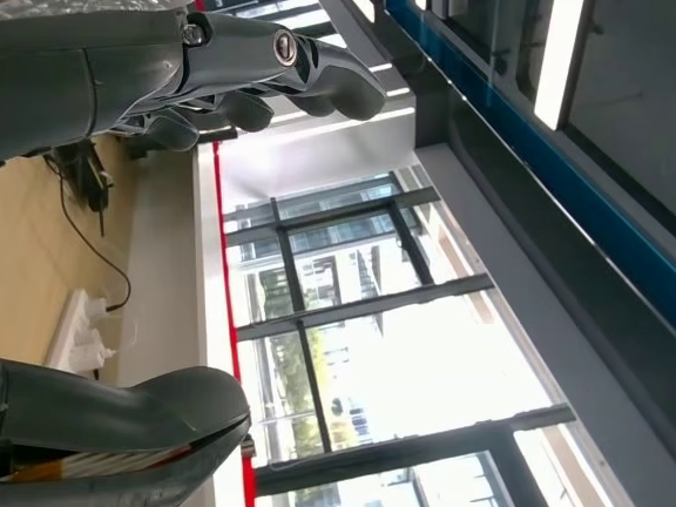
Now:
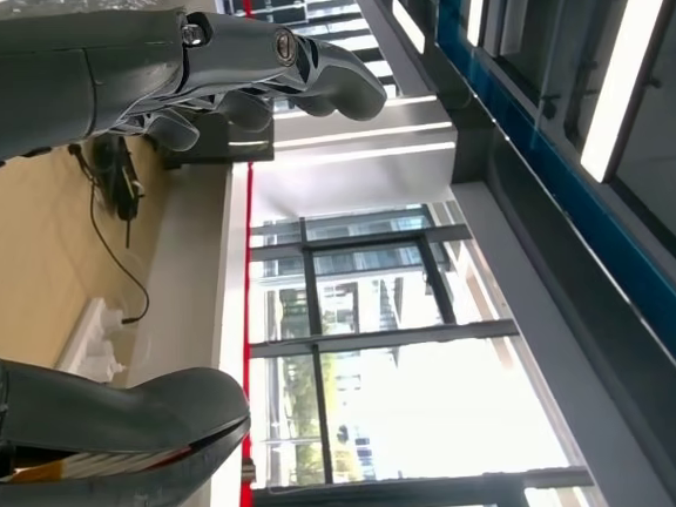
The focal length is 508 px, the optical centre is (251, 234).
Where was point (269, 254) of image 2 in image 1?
[244, 237]
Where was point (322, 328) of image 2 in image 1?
[304, 305]
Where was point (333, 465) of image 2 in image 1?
[331, 436]
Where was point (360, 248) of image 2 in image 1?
[333, 221]
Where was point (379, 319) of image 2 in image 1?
[360, 291]
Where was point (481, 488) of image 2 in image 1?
[473, 437]
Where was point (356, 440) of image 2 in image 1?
[350, 411]
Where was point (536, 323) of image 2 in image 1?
[510, 274]
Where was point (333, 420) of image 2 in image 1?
[326, 395]
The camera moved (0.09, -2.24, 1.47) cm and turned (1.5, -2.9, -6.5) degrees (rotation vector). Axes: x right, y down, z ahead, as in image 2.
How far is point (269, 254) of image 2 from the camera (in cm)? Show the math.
Match in image 1: (244, 237)
Lens distortion: small
Corrected for the turn = (244, 237) rotated by (-1.5, 2.9, 6.5) degrees = (269, 251)
Shift in y = 251 − 254 = -3 px, too small to triangulate
Depth by eye ≈ 462.4 cm
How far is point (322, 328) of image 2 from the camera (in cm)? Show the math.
Match in image 1: (304, 305)
Lens distortion: small
Corrected for the turn = (304, 305) rotated by (-1.5, 2.9, 6.5) degrees = (321, 326)
Shift in y = 326 − 328 = -2 px, too small to triangulate
Depth by eye ≈ 405.3 cm
